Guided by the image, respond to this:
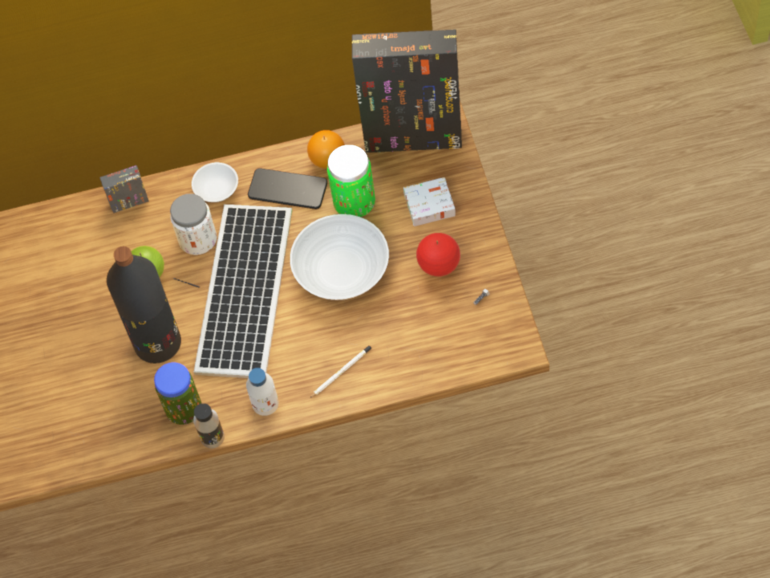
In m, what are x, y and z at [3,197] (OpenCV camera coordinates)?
(-0.828, -0.198, 3.628)

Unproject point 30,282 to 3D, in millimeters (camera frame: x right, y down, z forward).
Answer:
(-665, -11, 3131)

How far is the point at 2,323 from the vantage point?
309.2cm

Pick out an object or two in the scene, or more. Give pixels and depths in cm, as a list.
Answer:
- pencil [341, 371]: 298.3 cm

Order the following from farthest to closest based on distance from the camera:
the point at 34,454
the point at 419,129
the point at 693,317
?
the point at 693,317
the point at 419,129
the point at 34,454

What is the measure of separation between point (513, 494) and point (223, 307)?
967 mm

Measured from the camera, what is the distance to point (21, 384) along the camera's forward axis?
302.4 centimetres

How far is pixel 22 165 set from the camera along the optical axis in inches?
139.76

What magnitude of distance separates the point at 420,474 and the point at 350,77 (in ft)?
2.94

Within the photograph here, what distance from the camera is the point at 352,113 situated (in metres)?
3.68

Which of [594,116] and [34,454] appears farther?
[594,116]

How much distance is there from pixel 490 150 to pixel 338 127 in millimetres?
587

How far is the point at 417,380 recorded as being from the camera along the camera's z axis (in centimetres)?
297.2

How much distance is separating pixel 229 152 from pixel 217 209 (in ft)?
1.73

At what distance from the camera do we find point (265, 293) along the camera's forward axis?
3064 mm

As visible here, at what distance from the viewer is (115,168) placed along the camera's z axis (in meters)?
3.64

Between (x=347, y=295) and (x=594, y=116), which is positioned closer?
(x=347, y=295)

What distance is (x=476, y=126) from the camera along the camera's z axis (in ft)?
13.80
